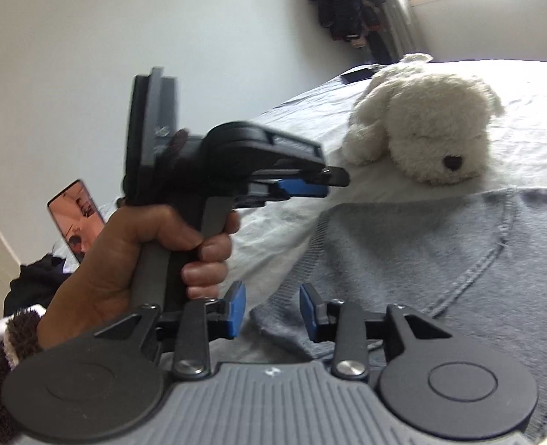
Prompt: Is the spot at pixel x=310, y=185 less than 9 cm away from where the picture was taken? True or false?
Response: False

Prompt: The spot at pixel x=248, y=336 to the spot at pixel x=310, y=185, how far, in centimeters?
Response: ~13 cm

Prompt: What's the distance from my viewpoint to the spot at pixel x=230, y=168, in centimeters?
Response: ~15 cm

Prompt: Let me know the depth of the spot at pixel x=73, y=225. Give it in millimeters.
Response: ~317 mm

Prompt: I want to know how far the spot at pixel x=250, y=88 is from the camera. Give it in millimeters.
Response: ~1533 mm

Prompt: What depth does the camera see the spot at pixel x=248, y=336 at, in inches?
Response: ~6 in

